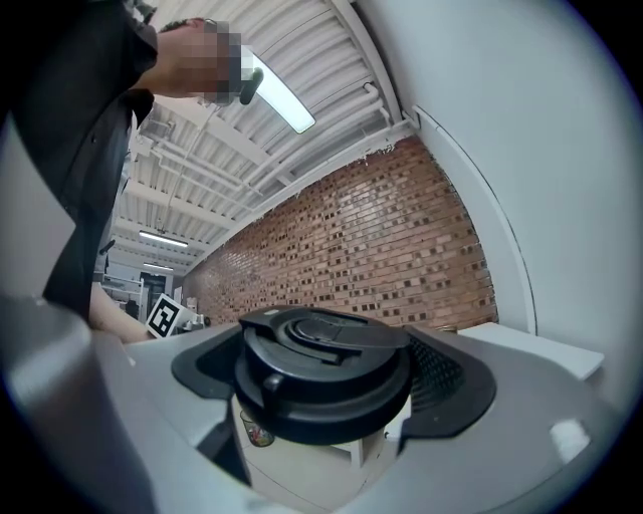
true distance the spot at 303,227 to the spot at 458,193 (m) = 1.5
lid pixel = 323,366
